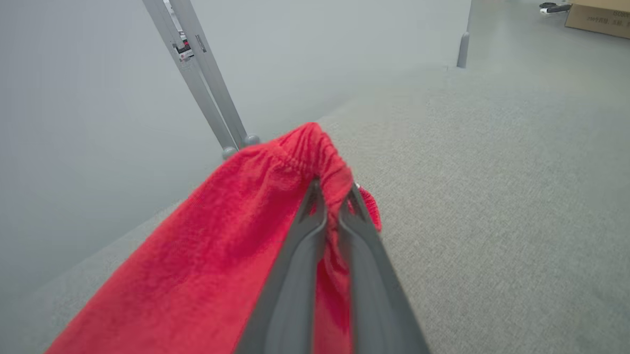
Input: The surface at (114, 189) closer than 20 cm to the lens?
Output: nope
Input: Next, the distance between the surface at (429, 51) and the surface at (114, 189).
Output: They're about 115.1 cm apart.
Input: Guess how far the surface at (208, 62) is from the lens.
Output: About 57.0 cm from the camera.
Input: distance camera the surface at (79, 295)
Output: Roughly 29.6 cm.
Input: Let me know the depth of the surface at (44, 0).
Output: Depth: 37.9 cm.
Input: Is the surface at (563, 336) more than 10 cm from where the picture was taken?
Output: yep
